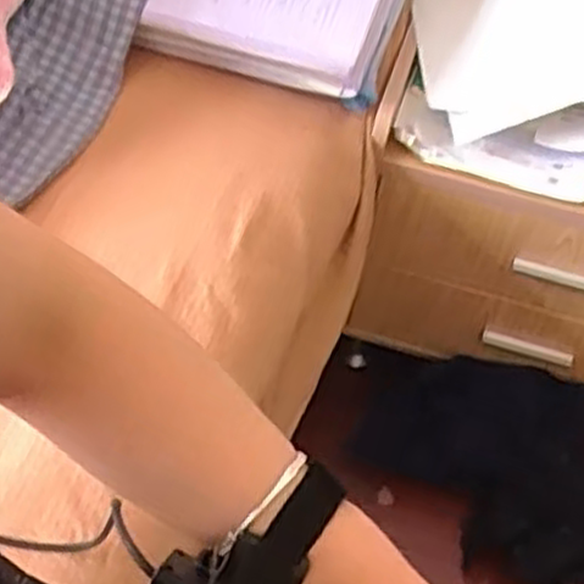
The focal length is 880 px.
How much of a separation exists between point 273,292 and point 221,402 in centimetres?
43.2

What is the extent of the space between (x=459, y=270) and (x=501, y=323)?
11.1 centimetres

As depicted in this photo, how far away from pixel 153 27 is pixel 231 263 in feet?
0.972

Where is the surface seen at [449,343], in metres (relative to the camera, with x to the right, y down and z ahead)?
(0.211, 0.068, 1.193)

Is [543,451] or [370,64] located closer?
[370,64]

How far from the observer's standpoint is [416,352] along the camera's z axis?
1233mm

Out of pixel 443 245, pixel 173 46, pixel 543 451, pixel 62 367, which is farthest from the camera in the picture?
pixel 543 451

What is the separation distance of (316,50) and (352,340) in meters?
0.525

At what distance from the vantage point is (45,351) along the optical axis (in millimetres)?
377

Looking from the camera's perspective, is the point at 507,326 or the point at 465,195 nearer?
the point at 465,195

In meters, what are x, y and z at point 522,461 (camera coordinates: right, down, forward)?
(0.313, 0.230, 1.216)

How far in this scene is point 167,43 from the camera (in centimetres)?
92.3

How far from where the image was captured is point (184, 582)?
17.26 inches

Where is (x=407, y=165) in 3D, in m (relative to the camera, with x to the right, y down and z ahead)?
(0.128, -0.141, 0.977)

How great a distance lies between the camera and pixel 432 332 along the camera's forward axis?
118.2 cm

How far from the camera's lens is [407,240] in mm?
1057

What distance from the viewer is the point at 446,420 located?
4.202 feet

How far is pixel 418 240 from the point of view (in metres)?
1.052

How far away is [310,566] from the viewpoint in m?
0.402

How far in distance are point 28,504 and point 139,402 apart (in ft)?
0.979

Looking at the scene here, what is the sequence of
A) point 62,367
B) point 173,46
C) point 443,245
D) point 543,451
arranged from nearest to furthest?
point 62,367 < point 173,46 < point 443,245 < point 543,451

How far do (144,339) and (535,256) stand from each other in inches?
27.80

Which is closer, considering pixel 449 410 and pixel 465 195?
pixel 465 195
